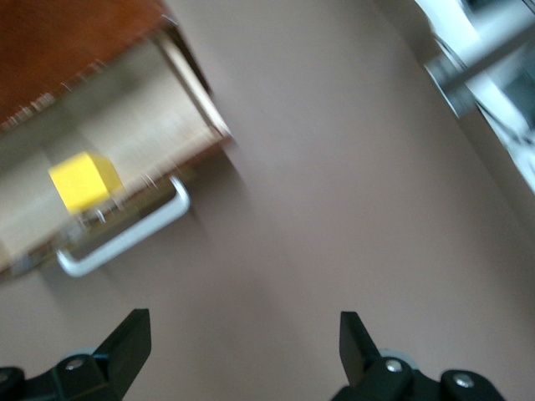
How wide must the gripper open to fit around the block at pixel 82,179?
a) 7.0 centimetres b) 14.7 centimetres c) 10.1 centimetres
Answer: a
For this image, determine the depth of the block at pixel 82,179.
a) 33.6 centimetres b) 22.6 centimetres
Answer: a
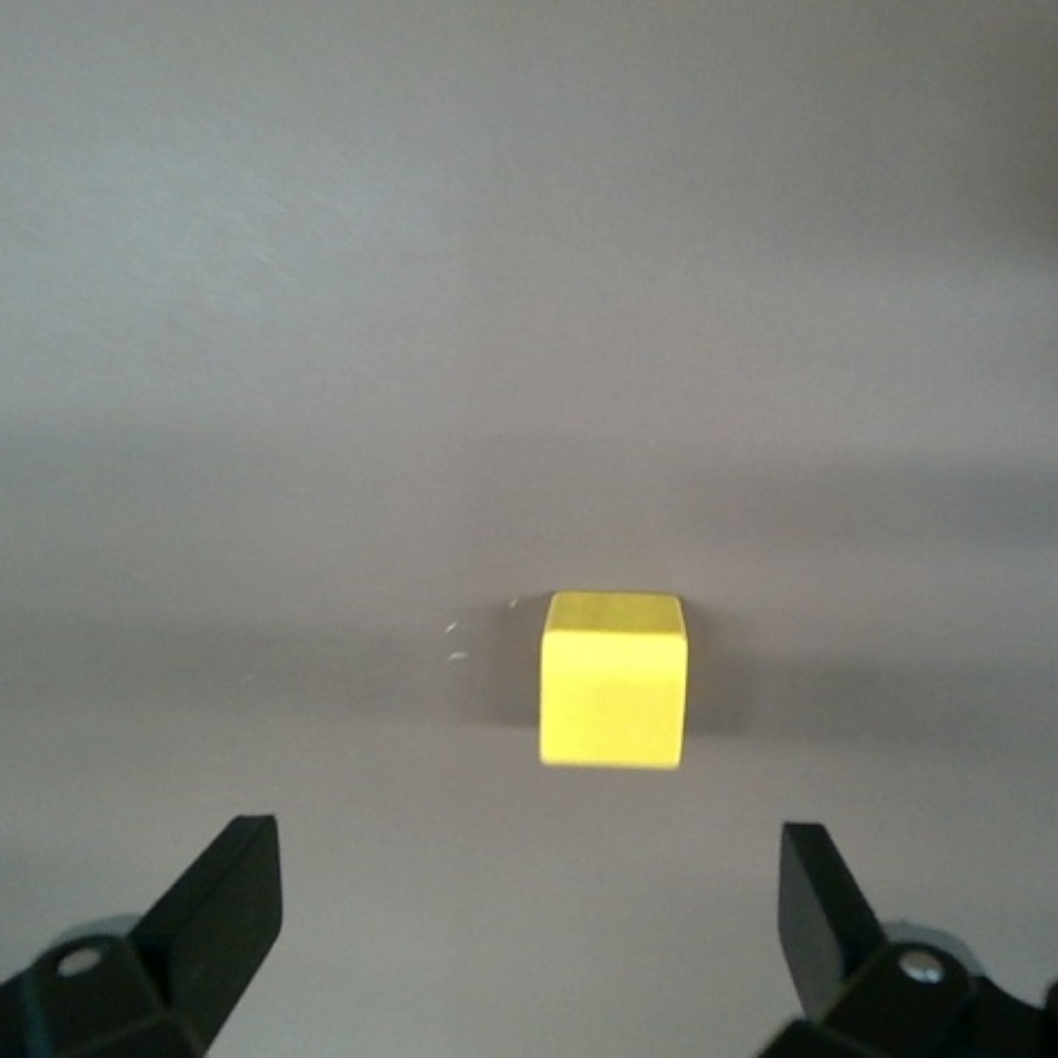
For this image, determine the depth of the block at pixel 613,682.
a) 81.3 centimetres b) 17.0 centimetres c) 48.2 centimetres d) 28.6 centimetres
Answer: d
